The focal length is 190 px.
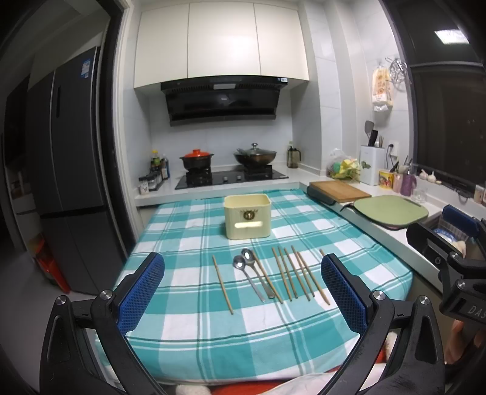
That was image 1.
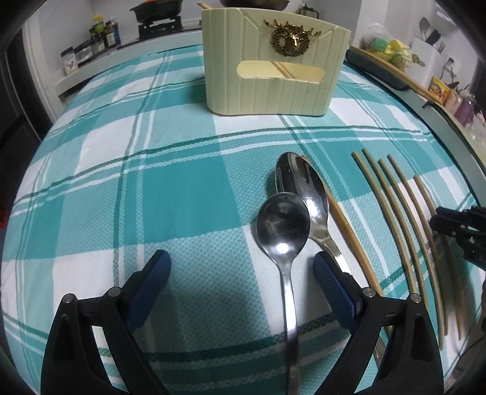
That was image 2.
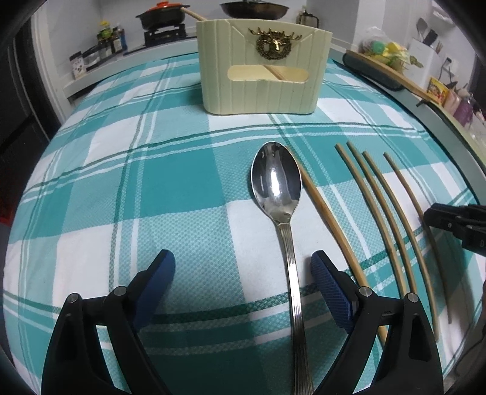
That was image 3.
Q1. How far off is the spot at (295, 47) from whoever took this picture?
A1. about 147 mm

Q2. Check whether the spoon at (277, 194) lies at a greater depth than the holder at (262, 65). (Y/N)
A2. N

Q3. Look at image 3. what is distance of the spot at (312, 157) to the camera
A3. about 175 mm

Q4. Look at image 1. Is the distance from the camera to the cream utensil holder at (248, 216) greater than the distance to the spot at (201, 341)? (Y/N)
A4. Y

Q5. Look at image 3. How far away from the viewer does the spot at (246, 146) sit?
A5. about 181 mm

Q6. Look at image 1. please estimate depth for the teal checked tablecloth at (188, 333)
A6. about 293 mm

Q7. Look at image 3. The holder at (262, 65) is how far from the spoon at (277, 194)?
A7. about 147 mm

